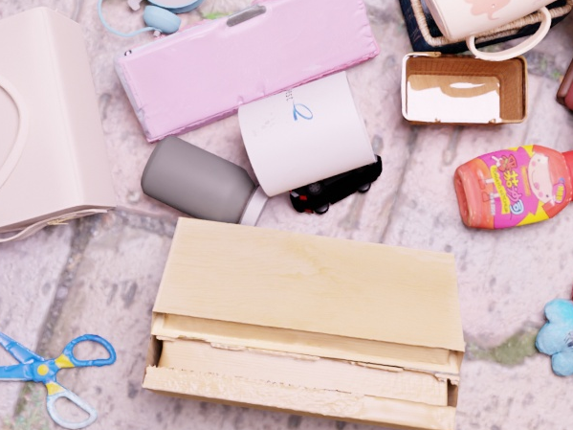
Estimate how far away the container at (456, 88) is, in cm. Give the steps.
Endpoints: (401, 88), (527, 88)
True size ≈ 11.6 cm
Size in the image = 527 − 401 = 126 px
Focal length ≈ 880 px
Depth = focal length × true size / size in the image = 880 × 11.6 / 126 = 81.0 cm
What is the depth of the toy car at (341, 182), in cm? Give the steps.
Endpoints: (291, 205), (382, 168)
True size ≈ 9.0 cm
Size in the image = √((382 − 291)² + (205 − 168)²) = 98 px
Depth = focal length × true size / size in the image = 880 × 9.0 / 98 = 80.8 cm
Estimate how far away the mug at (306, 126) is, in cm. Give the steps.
Endpoints: (248, 158), (362, 118)
True size ≈ 10.8 cm
Size in the image = √((362 − 248)² + (158 − 118)²) = 121 px
Depth = focal length × true size / size in the image = 880 × 10.8 / 121 = 78.5 cm
